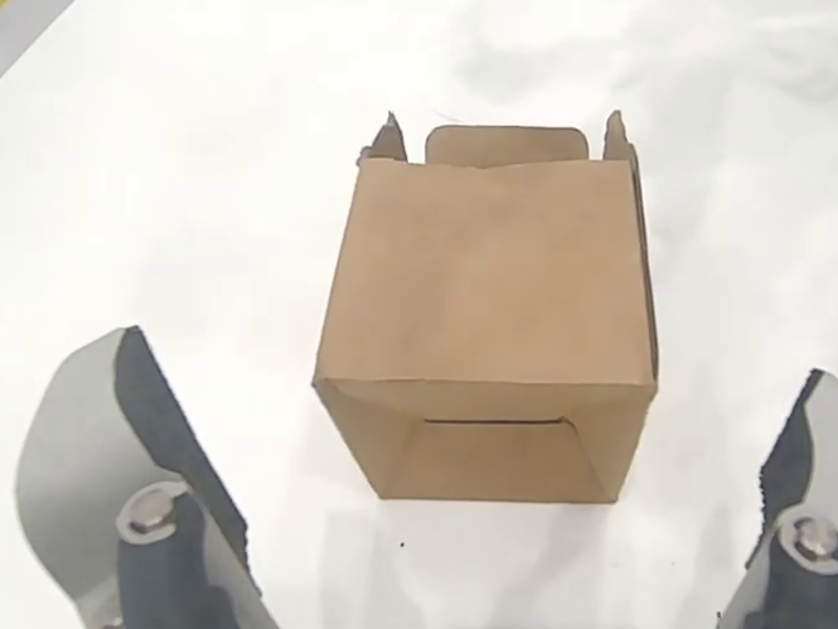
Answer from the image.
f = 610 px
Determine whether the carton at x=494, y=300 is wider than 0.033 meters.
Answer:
Yes.
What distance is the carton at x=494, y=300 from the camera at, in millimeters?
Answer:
Close to 142 millimeters.
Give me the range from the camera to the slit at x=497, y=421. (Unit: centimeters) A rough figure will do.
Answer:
15 centimeters, roughly.
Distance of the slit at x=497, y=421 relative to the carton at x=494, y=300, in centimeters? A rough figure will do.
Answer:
Straight line: 3 centimeters.
